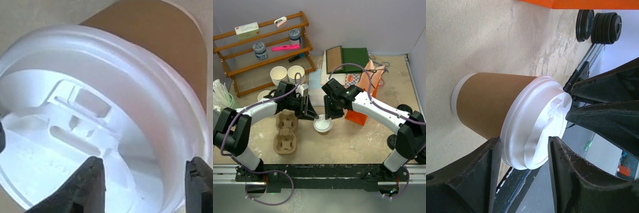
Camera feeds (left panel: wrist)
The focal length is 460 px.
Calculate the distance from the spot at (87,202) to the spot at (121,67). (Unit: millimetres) about 54 mm
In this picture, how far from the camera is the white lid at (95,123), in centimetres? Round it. about 15 cm
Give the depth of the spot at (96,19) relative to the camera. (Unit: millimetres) about 205 mm
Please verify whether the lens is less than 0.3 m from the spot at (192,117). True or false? true
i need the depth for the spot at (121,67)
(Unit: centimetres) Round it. about 15 cm
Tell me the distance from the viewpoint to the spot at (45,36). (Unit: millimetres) about 156 mm
